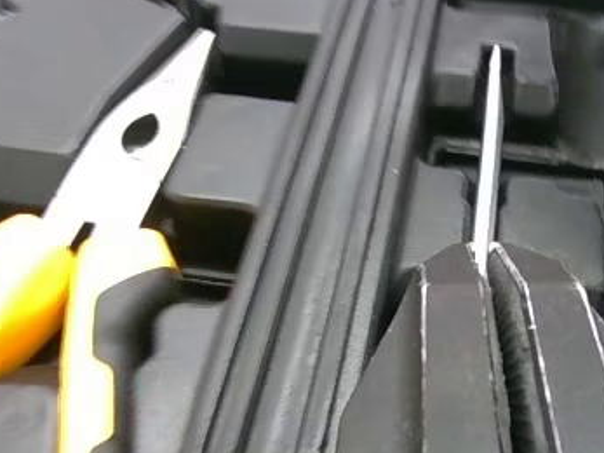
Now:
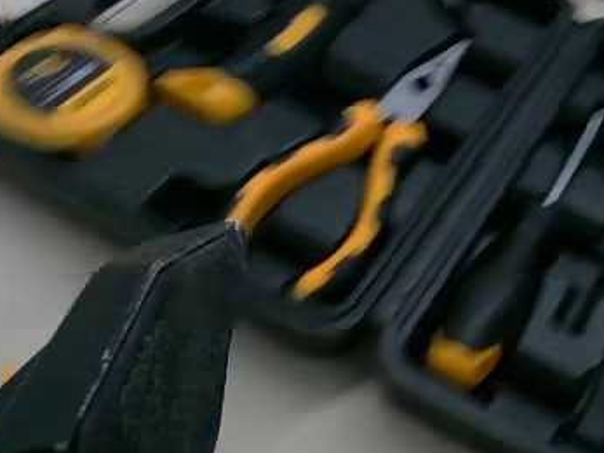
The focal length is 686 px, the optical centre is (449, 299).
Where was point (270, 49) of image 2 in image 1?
out of view
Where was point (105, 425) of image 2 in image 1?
on the gripper
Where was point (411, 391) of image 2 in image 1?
out of view
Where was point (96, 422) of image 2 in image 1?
on the gripper
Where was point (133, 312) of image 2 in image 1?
on the gripper
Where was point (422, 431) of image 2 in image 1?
out of view
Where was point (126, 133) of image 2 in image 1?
out of view
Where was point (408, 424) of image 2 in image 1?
out of view
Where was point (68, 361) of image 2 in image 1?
on the gripper
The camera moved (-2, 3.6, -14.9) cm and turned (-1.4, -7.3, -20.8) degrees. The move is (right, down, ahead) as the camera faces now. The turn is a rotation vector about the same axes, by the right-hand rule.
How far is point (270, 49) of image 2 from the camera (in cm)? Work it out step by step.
Match in image 1: out of view, so can't triangulate
Depth ≈ 30.0 cm
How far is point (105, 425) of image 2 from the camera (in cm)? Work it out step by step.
Match in image 1: it moves with the camera, so can't triangulate
Depth ≈ 5.9 cm
